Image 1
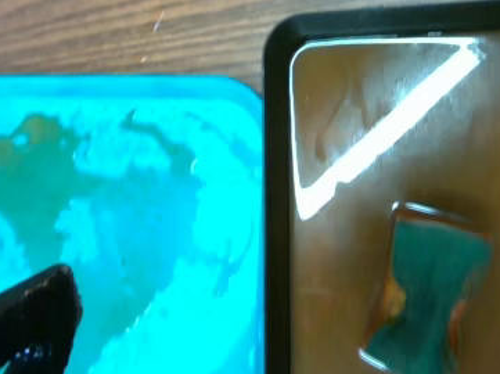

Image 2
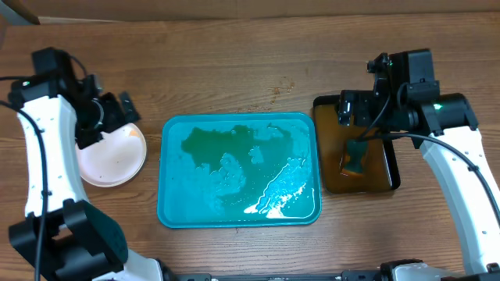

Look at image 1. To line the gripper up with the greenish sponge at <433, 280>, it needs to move 81 mm right.
